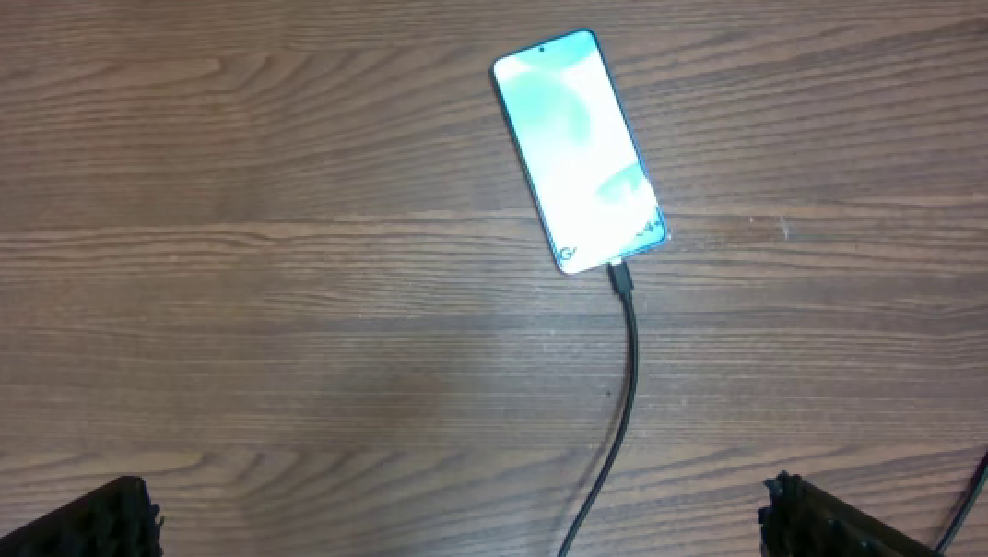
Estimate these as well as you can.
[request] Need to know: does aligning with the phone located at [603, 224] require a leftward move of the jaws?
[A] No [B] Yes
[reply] [A]
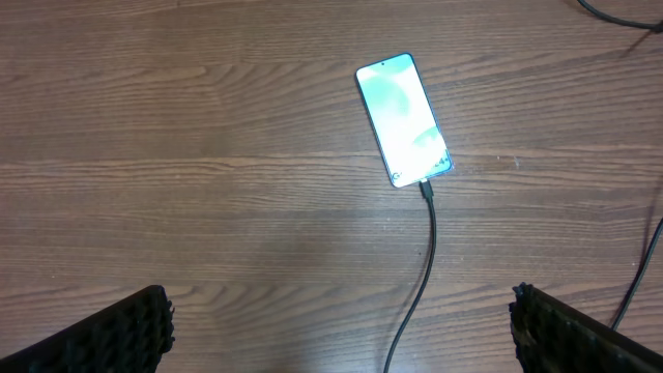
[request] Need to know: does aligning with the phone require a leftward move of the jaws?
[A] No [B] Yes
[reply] [A]
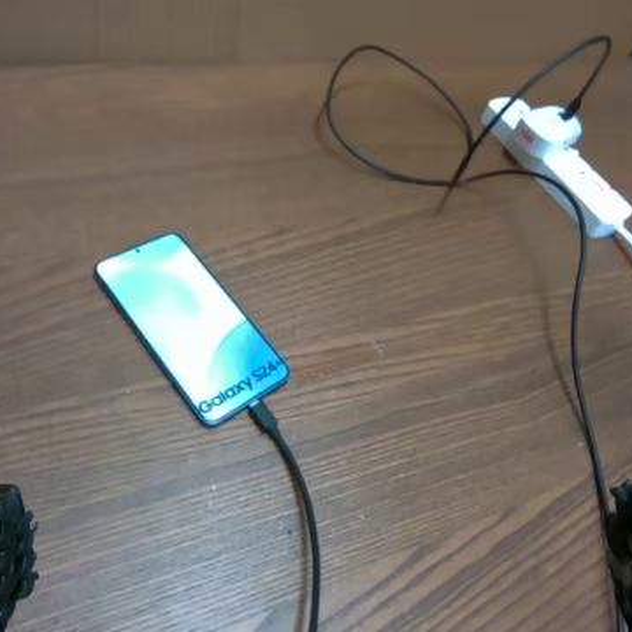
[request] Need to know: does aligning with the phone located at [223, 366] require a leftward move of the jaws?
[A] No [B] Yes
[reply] [B]
